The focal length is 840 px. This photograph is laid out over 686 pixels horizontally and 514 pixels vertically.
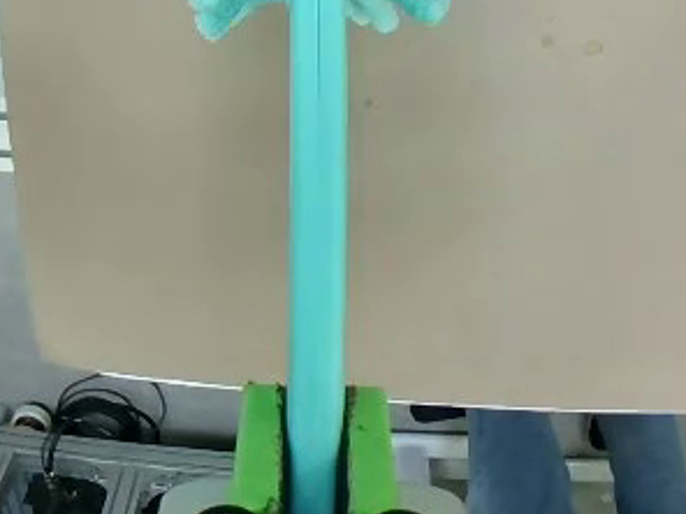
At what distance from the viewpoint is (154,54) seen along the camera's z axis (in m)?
0.38

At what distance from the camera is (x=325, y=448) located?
0.465 feet

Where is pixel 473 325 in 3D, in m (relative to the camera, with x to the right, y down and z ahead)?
(0.070, 0.036, 0.445)

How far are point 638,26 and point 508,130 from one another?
7.7 centimetres

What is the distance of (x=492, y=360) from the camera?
45.6 centimetres

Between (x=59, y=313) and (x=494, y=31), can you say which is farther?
(x=59, y=313)

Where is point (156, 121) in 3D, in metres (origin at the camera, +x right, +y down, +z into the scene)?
(-0.090, -0.065, 0.398)

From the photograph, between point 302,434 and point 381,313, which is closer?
point 302,434

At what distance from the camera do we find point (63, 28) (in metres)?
0.38

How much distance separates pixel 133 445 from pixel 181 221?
43.52 inches

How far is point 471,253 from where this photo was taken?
0.42 meters

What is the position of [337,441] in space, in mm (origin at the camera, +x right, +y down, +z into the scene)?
(-1, 32, 143)

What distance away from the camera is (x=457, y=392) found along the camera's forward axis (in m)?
0.47

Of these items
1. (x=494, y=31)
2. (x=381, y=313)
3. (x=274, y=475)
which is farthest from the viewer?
(x=381, y=313)

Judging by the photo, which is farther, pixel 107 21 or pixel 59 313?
pixel 59 313

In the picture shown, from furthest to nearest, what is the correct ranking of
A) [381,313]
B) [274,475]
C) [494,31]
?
1. [381,313]
2. [494,31]
3. [274,475]

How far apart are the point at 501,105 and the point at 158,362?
241 mm

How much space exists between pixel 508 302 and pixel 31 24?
277mm

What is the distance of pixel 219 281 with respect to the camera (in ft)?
1.46

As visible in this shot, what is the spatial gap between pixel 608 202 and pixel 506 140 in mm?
62

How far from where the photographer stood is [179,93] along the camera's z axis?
1.276ft

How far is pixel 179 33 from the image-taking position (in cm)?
37.2

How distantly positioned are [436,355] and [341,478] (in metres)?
0.32
